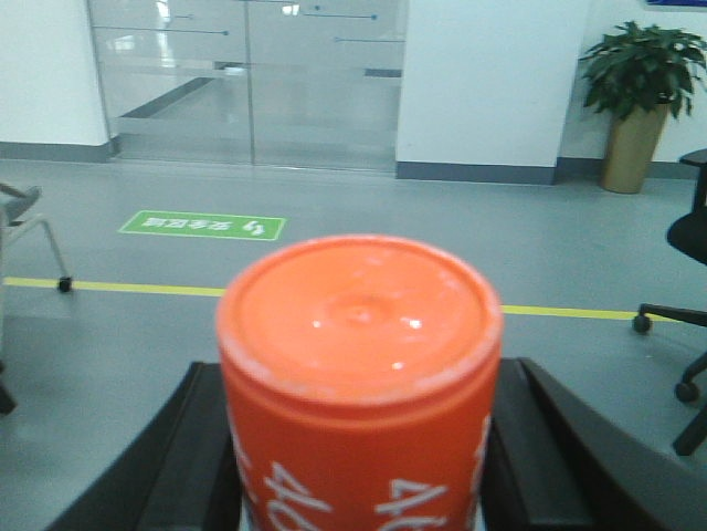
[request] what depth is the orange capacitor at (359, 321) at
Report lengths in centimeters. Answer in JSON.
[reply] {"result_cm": 8.6}
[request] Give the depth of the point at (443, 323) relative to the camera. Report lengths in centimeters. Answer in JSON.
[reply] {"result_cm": 8.6}
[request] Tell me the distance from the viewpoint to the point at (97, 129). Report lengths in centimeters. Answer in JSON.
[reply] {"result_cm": 342.9}
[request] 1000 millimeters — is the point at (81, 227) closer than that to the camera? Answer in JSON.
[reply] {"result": false}
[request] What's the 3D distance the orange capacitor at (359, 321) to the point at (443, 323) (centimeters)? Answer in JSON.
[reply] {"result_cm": 1.3}
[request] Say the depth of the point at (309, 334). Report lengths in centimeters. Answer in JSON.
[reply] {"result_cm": 8.3}
